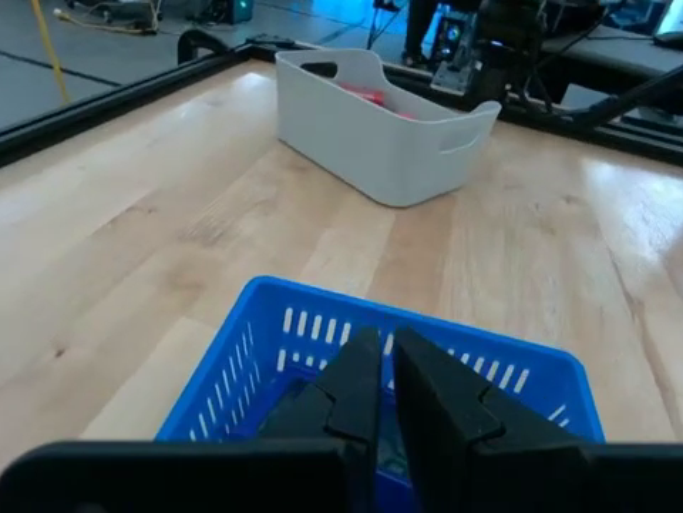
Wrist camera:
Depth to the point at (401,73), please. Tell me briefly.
About 74 centimeters.
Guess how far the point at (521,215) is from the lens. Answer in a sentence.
I'd say 44 centimeters.
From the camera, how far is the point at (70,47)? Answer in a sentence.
I'd estimate 330 centimeters.
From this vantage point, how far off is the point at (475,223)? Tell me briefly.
About 41 centimeters from the camera.
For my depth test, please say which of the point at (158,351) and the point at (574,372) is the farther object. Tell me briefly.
the point at (158,351)
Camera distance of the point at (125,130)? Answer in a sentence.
That's 45 centimeters.
